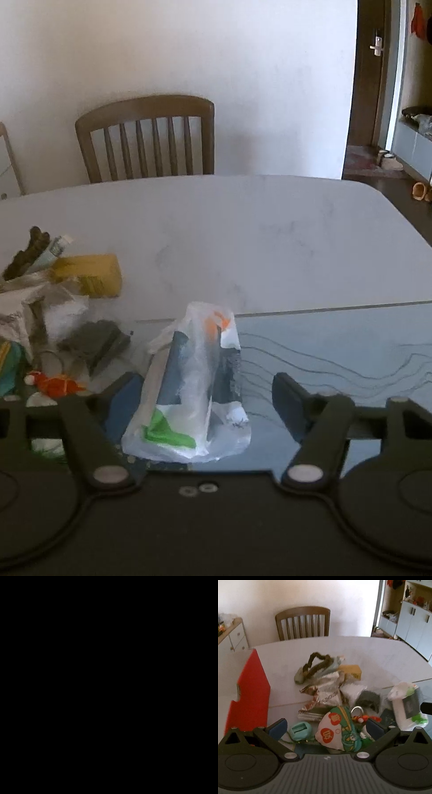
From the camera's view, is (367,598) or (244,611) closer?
(244,611)

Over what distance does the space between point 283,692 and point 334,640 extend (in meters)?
0.285

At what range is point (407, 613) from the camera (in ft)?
5.229

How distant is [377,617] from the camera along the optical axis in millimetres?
2447

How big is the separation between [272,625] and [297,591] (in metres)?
0.375

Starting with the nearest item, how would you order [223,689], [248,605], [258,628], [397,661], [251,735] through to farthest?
[251,735], [223,689], [397,661], [248,605], [258,628]

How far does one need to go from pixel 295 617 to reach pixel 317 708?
3.118 feet

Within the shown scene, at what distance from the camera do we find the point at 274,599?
764mm

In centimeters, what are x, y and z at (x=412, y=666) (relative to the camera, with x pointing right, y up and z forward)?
(31.2, 7.6, 35.4)

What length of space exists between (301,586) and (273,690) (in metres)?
0.956

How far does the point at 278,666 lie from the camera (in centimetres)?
33.0

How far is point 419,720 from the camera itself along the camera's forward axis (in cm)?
16.8

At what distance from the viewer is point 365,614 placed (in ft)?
3.451

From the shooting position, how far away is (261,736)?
0.248 feet

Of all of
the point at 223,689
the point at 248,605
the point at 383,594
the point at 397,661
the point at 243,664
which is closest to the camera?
the point at 243,664

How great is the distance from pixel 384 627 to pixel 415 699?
9.478ft

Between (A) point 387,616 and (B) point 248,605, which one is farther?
(A) point 387,616

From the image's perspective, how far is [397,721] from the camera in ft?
0.683

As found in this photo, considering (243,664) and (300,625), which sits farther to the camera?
(300,625)

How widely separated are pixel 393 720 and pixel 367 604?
3.893ft

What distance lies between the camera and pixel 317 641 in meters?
0.434

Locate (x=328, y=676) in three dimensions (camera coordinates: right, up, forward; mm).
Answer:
(6, 21, 235)

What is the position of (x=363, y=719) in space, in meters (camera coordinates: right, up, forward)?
(0.064, -0.055, 0.195)
